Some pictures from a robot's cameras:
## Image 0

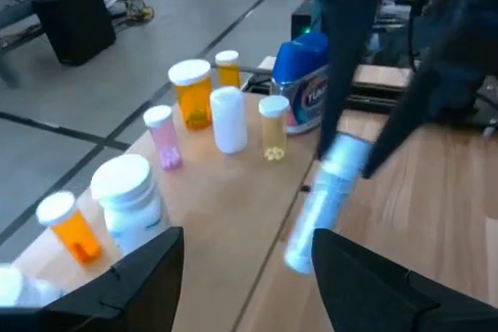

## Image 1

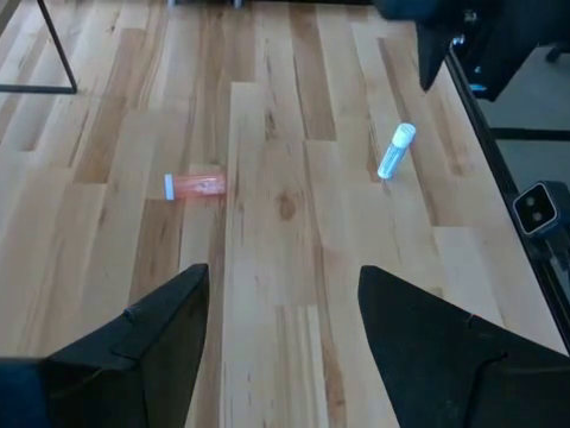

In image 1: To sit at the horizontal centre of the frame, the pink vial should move right.
